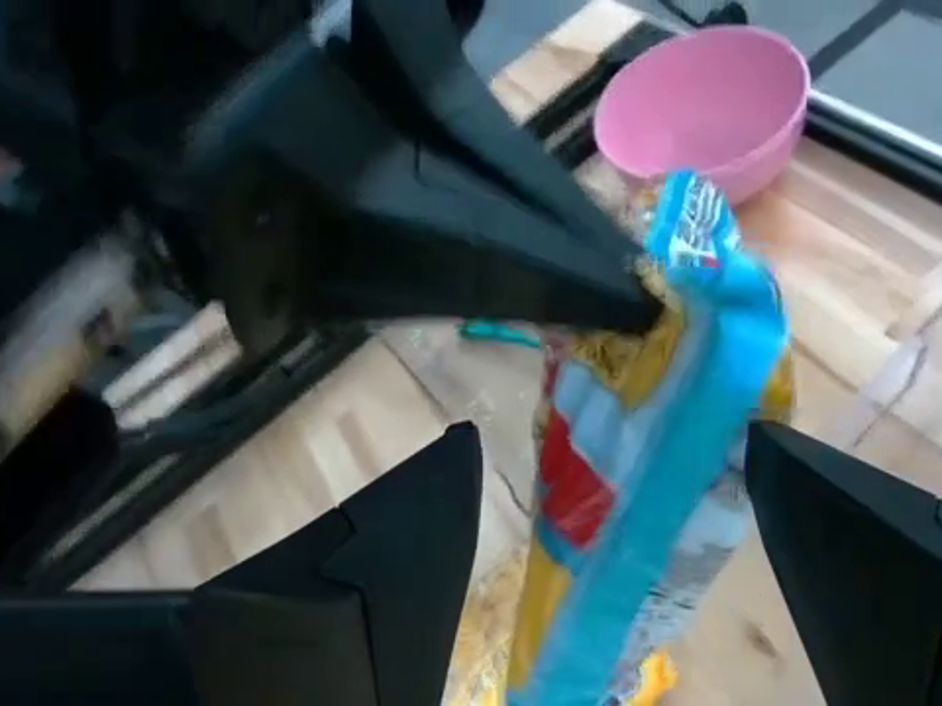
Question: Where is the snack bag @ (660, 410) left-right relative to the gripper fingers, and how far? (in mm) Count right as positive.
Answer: 6

